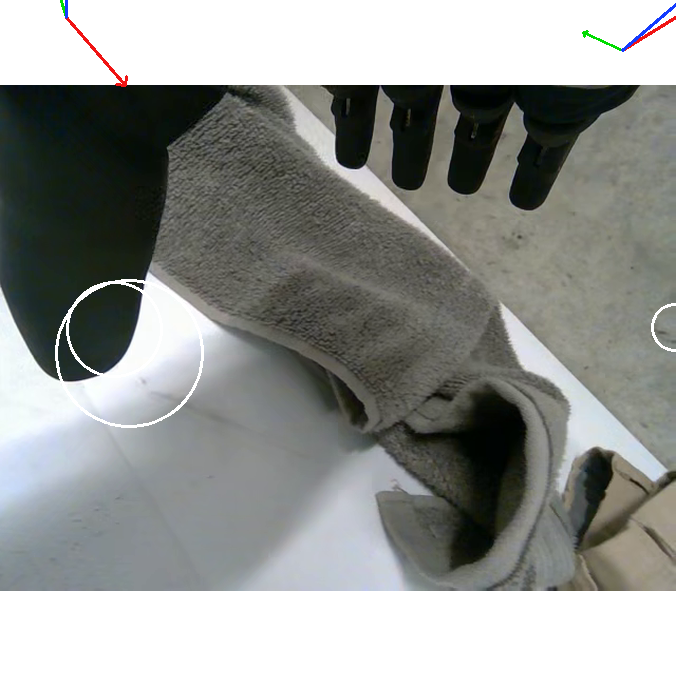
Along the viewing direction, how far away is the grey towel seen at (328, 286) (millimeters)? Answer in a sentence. Looking through the camera, the grey towel seen at (328, 286) is about 248 mm away.
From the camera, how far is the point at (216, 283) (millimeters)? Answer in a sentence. The camera sees the point at (216, 283) at a depth of 230 mm.
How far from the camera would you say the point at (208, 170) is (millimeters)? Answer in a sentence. The depth of the point at (208, 170) is 233 mm.
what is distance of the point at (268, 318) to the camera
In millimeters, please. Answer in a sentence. Measured from the camera, the point at (268, 318) is 219 mm away.
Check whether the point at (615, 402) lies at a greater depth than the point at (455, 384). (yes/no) Yes.
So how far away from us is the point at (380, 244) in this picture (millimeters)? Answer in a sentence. The distance between the lens and the point at (380, 244) is 281 mm.
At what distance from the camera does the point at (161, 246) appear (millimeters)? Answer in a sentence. The depth of the point at (161, 246) is 226 mm.
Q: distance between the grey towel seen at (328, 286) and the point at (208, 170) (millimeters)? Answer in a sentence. The estimated distance from the point at (208, 170) to the grey towel seen at (328, 286) is 94 mm.
